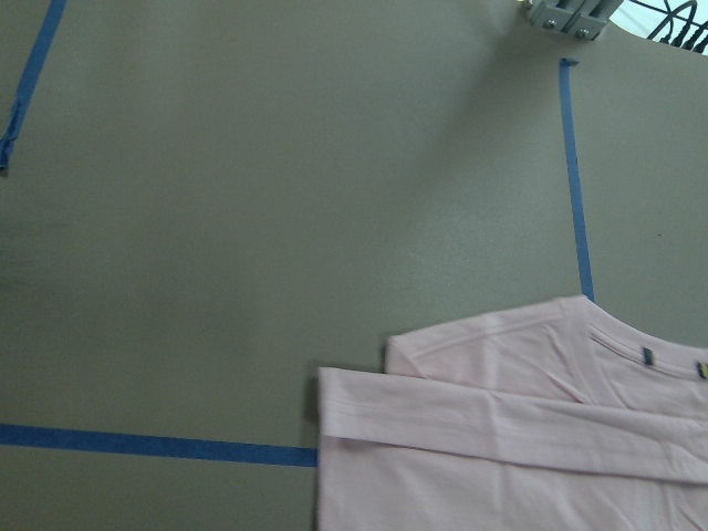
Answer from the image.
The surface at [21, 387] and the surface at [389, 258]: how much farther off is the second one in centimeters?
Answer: ~7.7 cm
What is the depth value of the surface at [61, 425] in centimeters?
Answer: ~27.0 cm
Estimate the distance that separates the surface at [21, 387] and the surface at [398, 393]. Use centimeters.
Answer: ~20.8 cm
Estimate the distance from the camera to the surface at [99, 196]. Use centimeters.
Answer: ~31.6 cm
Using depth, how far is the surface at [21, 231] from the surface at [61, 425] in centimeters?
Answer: ~11.5 cm
